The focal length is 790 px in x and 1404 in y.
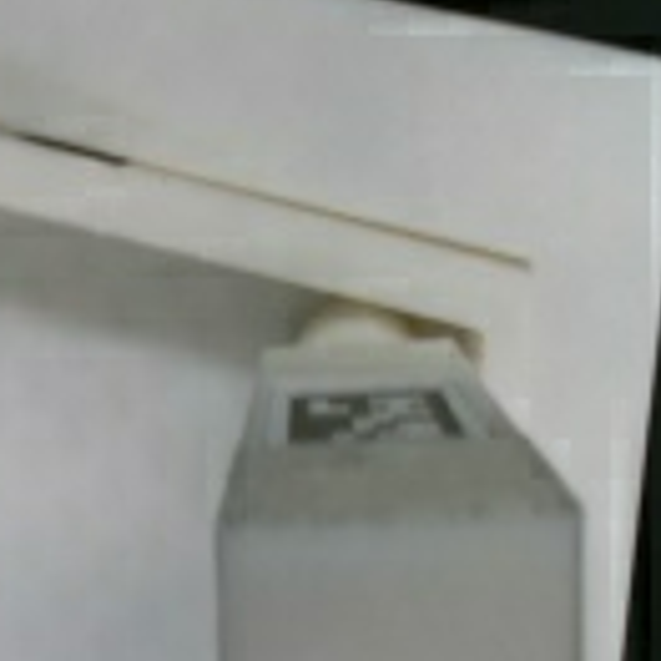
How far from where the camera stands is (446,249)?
0.130m

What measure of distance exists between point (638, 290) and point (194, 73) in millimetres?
74

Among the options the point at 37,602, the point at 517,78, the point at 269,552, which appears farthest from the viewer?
the point at 37,602

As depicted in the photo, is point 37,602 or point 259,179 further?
point 37,602

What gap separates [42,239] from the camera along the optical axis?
165mm

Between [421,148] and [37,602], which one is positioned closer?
[421,148]

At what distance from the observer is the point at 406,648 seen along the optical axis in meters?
0.067

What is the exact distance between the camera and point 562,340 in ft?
0.419

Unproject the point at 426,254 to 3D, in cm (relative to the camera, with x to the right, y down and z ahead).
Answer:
(1.6, -0.7, 13.0)

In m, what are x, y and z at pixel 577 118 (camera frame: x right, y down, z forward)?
(0.039, -0.019, 0.124)

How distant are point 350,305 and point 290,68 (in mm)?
25

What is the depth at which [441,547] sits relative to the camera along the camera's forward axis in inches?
2.63

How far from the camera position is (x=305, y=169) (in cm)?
13.0

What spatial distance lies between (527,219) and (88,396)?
0.306 feet

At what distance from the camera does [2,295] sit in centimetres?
16.8

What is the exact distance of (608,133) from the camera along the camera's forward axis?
12.4 centimetres

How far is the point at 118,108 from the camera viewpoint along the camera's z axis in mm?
133

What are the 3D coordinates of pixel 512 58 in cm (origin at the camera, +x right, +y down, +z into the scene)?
(2.8, -2.4, 12.4)

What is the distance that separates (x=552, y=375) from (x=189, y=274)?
7.4 centimetres

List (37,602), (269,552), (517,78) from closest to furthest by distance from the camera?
1. (269,552)
2. (517,78)
3. (37,602)

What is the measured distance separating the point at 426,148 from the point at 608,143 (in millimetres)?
28

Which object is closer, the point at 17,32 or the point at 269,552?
the point at 269,552
